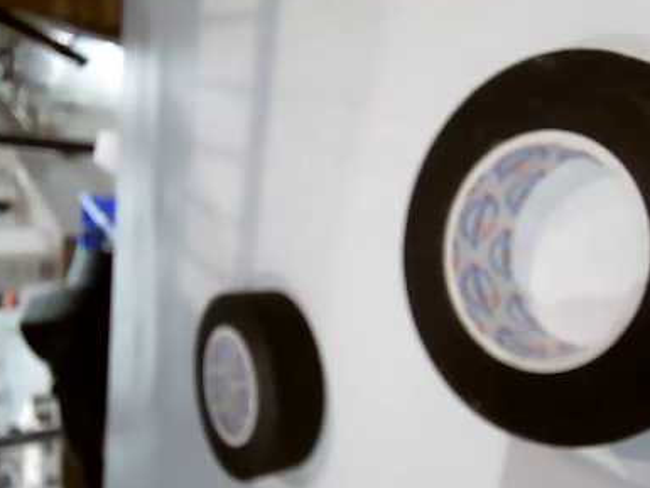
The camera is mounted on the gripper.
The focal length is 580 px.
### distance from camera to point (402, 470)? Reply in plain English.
15.4 cm from the camera.

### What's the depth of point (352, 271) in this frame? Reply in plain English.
16.8 cm, roughly.

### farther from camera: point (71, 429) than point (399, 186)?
Yes.

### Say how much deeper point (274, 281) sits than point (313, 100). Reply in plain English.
Roughly 3.6 cm.

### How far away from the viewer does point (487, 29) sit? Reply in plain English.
I'd estimate 11.5 cm.

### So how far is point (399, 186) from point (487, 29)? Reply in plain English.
Looks like 4.3 cm.

